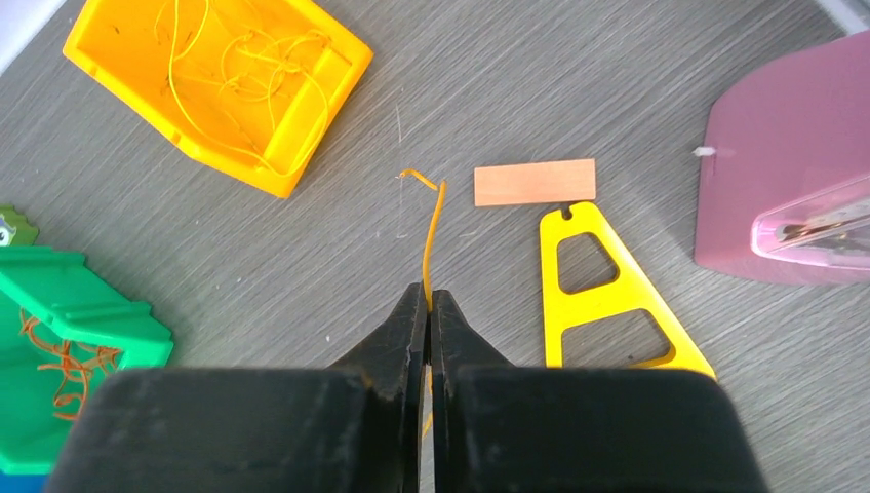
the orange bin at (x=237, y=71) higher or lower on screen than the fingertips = higher
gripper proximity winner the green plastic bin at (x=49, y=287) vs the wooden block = wooden block
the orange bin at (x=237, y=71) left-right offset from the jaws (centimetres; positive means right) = -16
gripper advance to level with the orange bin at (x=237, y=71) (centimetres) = 26
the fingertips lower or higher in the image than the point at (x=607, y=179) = lower
